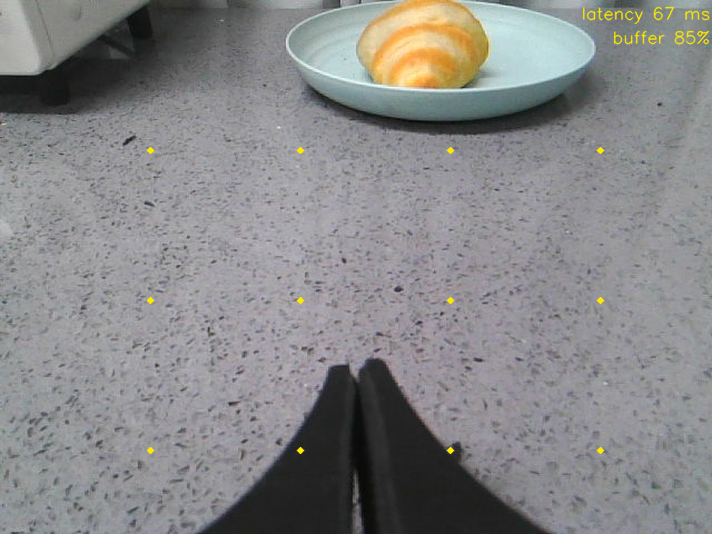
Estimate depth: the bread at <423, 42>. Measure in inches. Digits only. 13
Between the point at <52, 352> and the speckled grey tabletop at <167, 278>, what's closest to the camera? point at <52, 352>
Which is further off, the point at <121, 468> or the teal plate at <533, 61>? teal plate at <533, 61>
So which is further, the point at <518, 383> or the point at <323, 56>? point at <323, 56>
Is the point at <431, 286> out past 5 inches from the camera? Yes
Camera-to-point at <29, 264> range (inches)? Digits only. 9
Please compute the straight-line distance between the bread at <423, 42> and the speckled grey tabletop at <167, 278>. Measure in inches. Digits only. 8
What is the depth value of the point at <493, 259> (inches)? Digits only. 9
